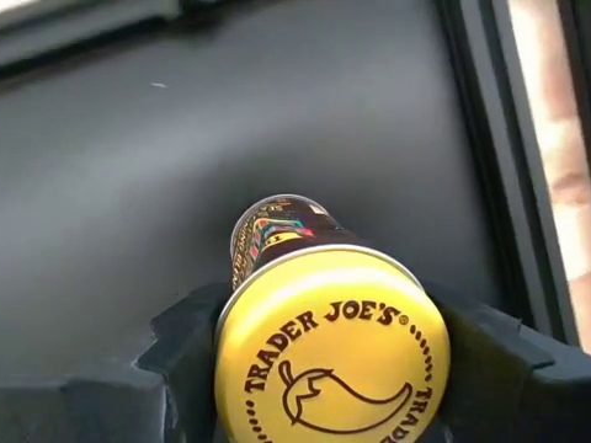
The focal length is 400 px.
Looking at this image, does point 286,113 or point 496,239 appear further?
point 496,239

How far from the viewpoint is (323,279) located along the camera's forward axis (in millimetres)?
75

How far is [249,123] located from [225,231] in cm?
5.0

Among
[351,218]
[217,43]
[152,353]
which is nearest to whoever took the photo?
[152,353]

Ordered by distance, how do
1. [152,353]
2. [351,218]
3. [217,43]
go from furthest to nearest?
[351,218] → [217,43] → [152,353]

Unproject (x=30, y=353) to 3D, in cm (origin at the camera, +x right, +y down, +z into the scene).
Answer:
(-12.4, 6.2, 18.0)

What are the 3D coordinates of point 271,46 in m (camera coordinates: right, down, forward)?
(-0.010, -0.076, 0.171)

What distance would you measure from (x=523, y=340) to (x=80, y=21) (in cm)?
18.3

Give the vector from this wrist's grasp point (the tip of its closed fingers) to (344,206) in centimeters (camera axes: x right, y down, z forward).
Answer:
(1.6, -2.6, 7.8)

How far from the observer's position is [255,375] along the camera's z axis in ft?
0.25

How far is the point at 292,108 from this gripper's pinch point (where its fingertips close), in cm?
9.7

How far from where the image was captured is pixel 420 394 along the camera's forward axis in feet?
0.27

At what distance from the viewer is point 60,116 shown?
164mm

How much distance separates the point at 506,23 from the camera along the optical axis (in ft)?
0.58

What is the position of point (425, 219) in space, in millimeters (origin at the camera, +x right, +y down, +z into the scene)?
(62, -1, 193)

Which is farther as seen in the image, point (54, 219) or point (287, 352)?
point (54, 219)

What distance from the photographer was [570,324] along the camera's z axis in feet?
0.66

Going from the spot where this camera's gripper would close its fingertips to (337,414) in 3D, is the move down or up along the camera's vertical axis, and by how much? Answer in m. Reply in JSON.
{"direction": "down", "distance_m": 0.020}

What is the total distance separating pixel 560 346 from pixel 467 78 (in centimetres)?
14.6

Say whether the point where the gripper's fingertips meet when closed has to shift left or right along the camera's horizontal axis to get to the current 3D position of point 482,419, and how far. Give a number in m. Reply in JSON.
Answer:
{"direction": "right", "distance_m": 0.027}

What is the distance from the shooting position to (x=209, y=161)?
0.577ft

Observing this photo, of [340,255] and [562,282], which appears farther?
[562,282]

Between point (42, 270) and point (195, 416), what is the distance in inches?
5.37

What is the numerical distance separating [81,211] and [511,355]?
170mm

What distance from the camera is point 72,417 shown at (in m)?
0.04

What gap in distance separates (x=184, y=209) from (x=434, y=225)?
118 millimetres

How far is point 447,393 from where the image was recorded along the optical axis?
0.277 feet
